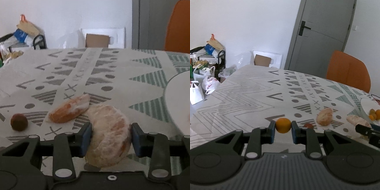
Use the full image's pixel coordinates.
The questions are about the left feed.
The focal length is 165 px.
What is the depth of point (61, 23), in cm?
167.4
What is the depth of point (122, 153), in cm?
11.9
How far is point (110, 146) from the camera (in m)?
0.117
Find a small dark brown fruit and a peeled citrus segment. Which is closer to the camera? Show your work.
Small dark brown fruit: pixel (19, 122), depth ~ 20.0 cm
Peeled citrus segment: pixel (70, 110), depth ~ 22.5 cm
Comparison: 20.0 < 22.5
Closer: small dark brown fruit
